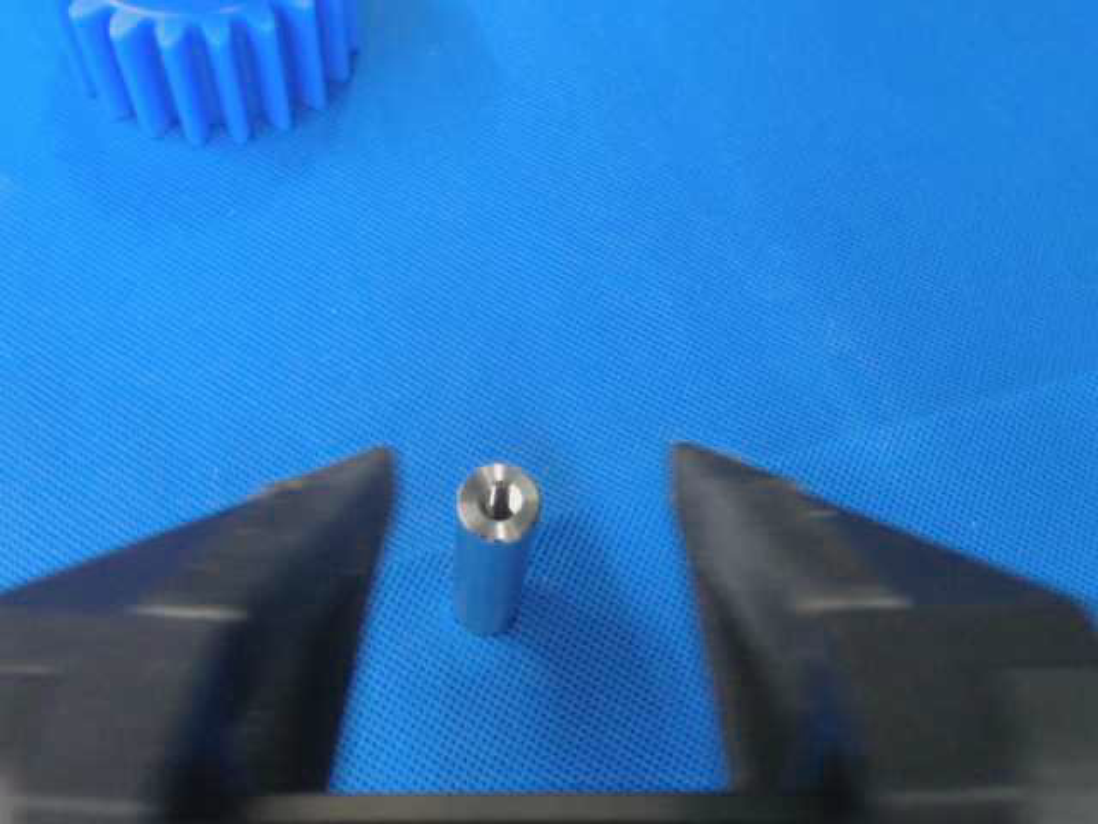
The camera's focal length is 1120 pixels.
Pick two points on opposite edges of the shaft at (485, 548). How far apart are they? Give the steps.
Physical size ≈ 1.1 cm
Endpoints: (455, 548), (527, 550)
Size in the image = √((527 - 455)² + (550 - 548)²) = 72 px
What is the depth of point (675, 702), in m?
0.189
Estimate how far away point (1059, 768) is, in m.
0.078
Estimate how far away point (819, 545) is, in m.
0.112
